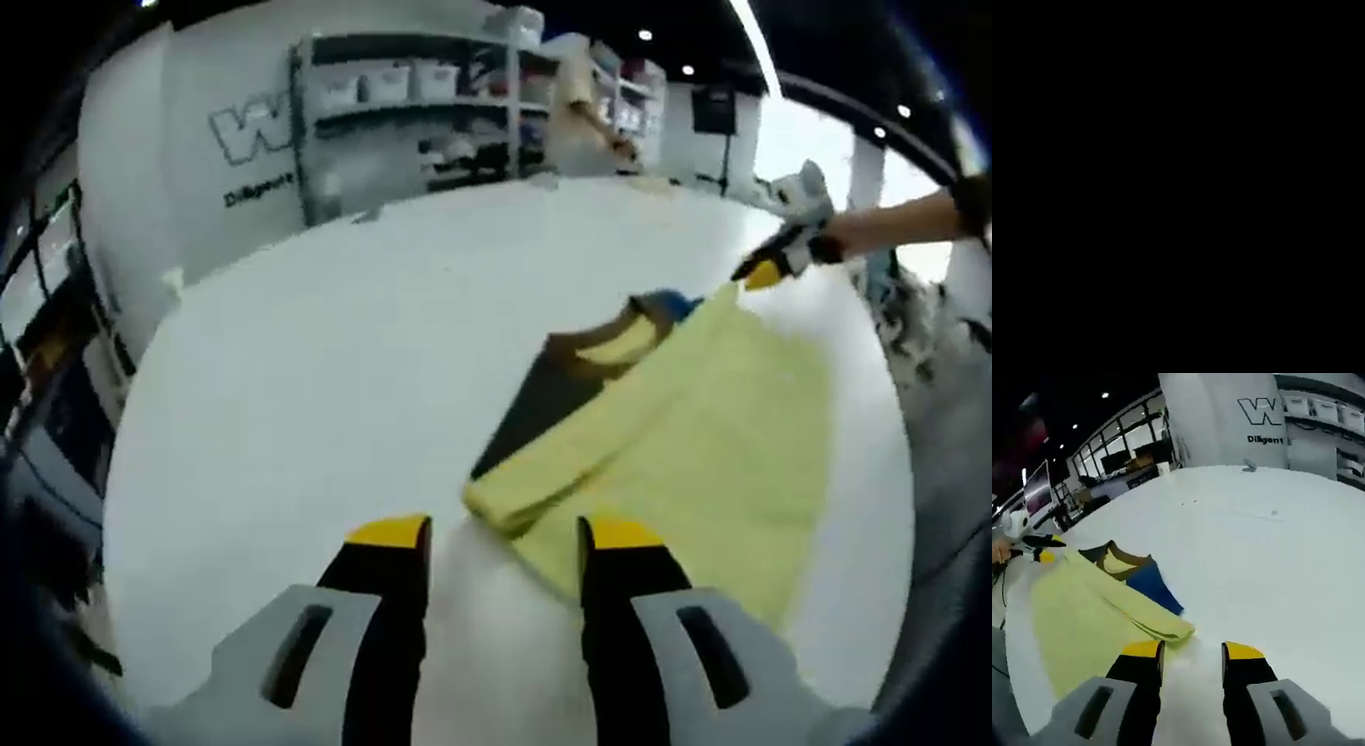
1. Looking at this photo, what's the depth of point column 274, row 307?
Approximately 352 millimetres
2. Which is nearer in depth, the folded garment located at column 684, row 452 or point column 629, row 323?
The folded garment located at column 684, row 452
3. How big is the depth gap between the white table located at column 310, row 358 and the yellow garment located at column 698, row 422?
Approximately 74 millimetres
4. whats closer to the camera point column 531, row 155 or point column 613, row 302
Point column 613, row 302
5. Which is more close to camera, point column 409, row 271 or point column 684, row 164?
Point column 409, row 271
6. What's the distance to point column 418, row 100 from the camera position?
Approximately 1484 millimetres
